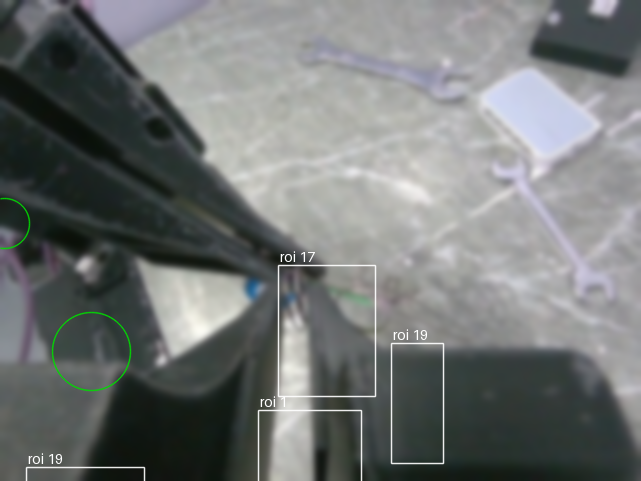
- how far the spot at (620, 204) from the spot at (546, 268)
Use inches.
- My estimate is 3.9 inches.
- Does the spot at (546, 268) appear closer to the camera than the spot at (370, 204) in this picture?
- Yes
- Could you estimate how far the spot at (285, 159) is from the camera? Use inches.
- I'd say 20.0 inches.
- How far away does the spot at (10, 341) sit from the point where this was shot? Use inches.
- The depth is 18.6 inches.
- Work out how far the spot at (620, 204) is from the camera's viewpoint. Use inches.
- The depth is 16.3 inches.
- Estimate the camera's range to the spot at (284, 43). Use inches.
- The depth is 23.2 inches.
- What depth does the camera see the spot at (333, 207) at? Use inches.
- Somewhere near 18.5 inches.
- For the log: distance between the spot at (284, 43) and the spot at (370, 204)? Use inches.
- 11.1 inches
